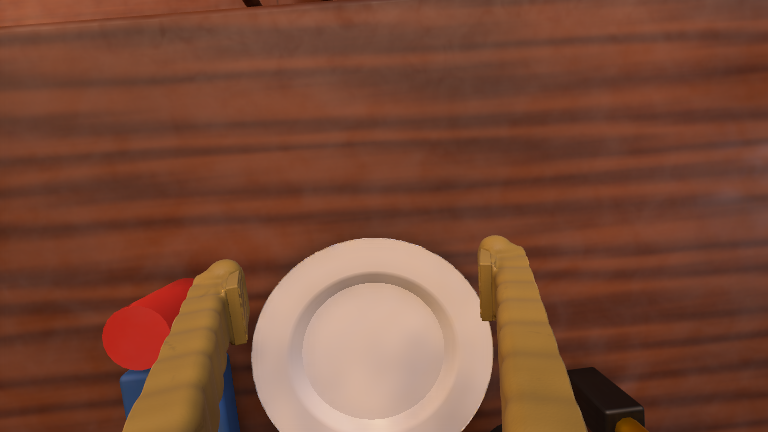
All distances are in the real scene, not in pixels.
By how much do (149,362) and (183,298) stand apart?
0.060 m

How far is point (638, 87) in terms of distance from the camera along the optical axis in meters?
0.401

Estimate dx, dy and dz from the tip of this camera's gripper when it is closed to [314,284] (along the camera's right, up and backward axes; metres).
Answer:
(-0.060, -0.033, -0.156)

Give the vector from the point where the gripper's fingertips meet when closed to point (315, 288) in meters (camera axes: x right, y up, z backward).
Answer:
(-0.060, -0.038, -0.156)

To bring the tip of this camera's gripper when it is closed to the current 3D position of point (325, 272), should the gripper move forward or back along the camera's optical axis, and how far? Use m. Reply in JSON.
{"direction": "forward", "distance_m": 0.155}

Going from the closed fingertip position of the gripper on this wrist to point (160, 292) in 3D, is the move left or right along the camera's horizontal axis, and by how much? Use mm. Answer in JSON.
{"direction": "left", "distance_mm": 196}

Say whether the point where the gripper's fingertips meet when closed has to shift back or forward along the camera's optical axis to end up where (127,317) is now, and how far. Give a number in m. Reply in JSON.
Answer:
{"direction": "forward", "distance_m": 0.075}

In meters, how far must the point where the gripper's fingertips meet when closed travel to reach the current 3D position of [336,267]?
0.160

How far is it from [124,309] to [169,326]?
0.125 ft

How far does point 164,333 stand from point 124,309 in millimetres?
38

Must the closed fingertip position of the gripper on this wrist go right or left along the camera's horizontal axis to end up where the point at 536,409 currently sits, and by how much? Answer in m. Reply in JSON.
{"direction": "right", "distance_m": 0.049}

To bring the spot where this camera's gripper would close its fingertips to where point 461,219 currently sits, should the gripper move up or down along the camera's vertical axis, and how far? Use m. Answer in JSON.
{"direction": "up", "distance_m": 0.035}

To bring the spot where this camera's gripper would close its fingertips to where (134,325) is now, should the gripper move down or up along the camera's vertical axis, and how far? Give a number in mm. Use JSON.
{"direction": "down", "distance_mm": 53}

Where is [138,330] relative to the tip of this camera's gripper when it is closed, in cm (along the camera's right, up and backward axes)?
(-19.2, -5.7, -7.6)

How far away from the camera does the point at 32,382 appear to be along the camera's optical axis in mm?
395

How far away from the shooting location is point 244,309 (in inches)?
7.87

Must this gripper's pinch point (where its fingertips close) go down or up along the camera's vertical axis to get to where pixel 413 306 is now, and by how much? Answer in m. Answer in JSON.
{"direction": "down", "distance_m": 0.061}

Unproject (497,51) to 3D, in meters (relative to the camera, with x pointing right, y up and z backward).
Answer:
(0.121, 0.175, -0.390)

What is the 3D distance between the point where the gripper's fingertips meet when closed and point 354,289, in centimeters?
17.5

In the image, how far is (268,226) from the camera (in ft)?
1.291
